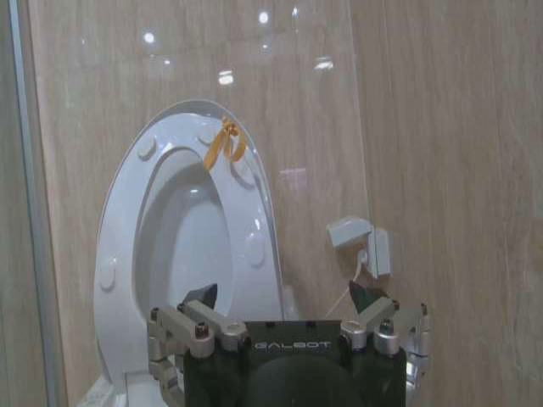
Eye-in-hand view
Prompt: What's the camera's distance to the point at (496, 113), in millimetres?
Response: ~362 millimetres

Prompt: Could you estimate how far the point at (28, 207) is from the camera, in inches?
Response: ~34.5 inches

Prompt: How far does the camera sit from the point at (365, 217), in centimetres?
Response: ~86.1 centimetres

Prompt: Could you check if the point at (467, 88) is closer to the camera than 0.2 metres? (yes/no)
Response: No

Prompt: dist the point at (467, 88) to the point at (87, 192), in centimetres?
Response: ~105.9 centimetres

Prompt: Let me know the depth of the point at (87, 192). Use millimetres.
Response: ~915 millimetres

